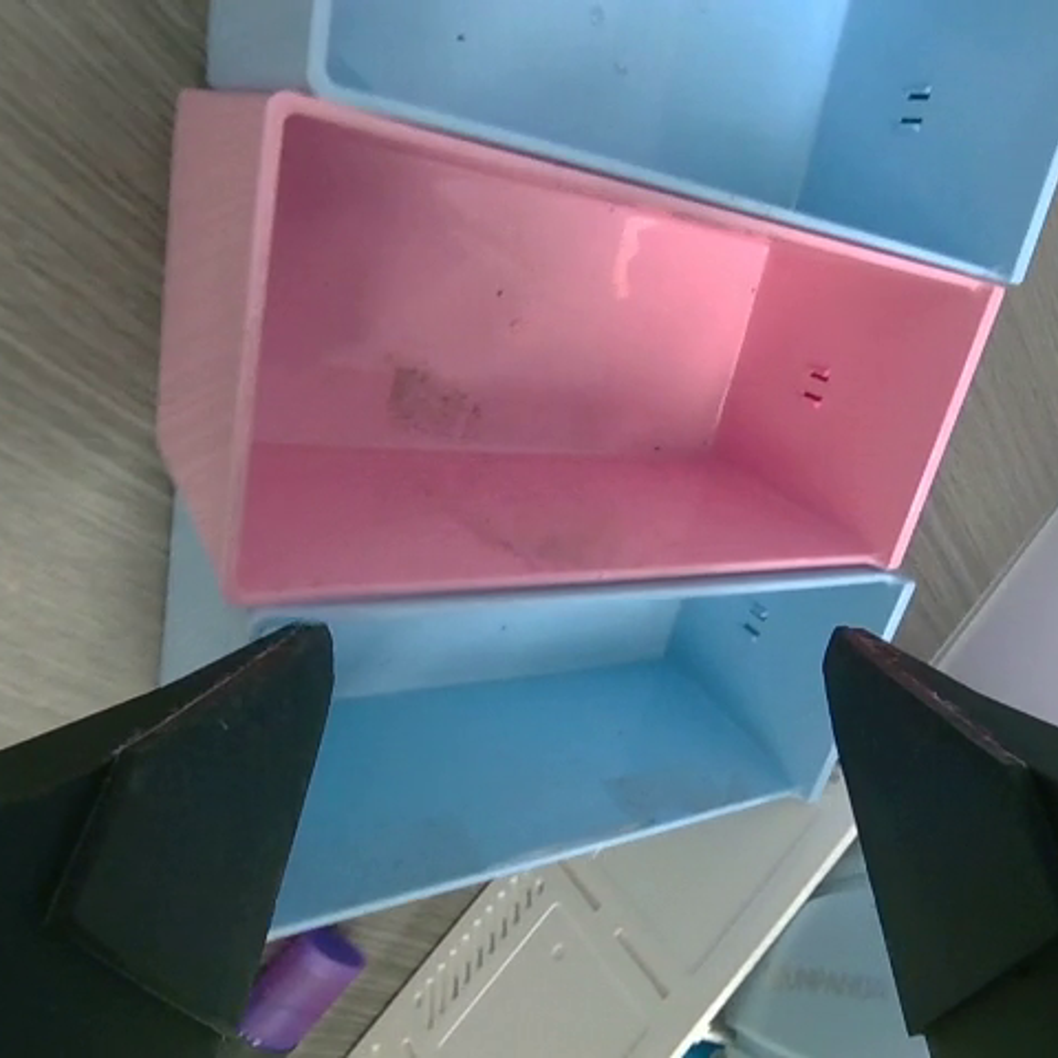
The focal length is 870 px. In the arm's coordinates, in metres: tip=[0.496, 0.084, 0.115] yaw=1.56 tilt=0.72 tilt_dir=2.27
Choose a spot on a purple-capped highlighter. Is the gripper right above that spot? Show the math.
Purple-capped highlighter: pixel (311, 970)
Where the gripper would land: (511, 583)
Offset right in the picture ≈ -0.038 m
Offset up in the picture ≈ -0.147 m
Picture right, in the arm's axes = (cos(yaw), sin(yaw)) = (cos(1.56), sin(1.56)) = (0.011, 1.000)
Picture up, in the arm's axes = (-sin(yaw), cos(yaw)) = (-1.000, 0.011)
Move = offset right × picture right + offset up × picture up = -0.038 × (0.011, 1.000) + (-0.147) × (-1.000, 0.011) = (0.147, -0.040) m
New position = tip + move = (0.496, 0.084) + (0.147, -0.040) = (0.643, 0.044) m
Distance to move = √(0.147² + (-0.040)²) = 0.152 m
Lined up (within 0.02 m)? 0.152 ≥ 0.02, so no
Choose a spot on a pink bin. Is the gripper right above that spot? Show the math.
Pink bin: pixel (463, 364)
Where the gripper would land: (511, 583)
Offset right in the picture ≈ 0.024 m, ignoring height (the point only appears left of the landing spot because of the viewpoint)
Offset up in the picture ≈ 0.025 m
Picture right, in the arm's axes = (cos(yaw), sin(yaw)) = (cos(1.56), sin(1.56)) = (0.011, 1.000)
Picture up, in the arm's axes = (-sin(yaw), cos(yaw)) = (-1.000, 0.011)
Move = offset right × picture right + offset up × picture up = 0.024 × (0.011, 1.000) + 0.025 × (-1.000, 0.011) = (-0.025, 0.024) m
New position = tip + move = (0.496, 0.084) + (-0.025, 0.024) = (0.471, 0.108) m
Distance to move = √((-0.025)² + 0.024²) = 0.035 m
Lined up (within 0.02 m)? 0.035 ≥ 0.02, so no
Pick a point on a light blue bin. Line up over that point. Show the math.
Light blue bin: pixel (904, 126)
Where the gripper would land: (511, 583)
Offset right in the picture ≈ 0.133 m
Offset up in the picture ≈ 0.081 m
Picture right, in the arm's axes = (cos(yaw), sin(yaw)) = (cos(1.56), sin(1.56)) = (0.011, 1.000)
Picture up, in the arm's axes = (-sin(yaw), cos(yaw)) = (-1.000, 0.011)
Move = offset right × picture right + offset up × picture up = 0.133 × (0.011, 1.000) + 0.081 × (-1.000, 0.011) = (-0.080, 0.134) m
New position = tip + move = (0.496, 0.084) + (-0.080, 0.134) = (0.416, 0.218) m
Distance to move = √((-0.080)² + 0.134²) = 0.156 m
Lined up before the move (within 0.02 m)? 0.156 ≥ 0.02, so no
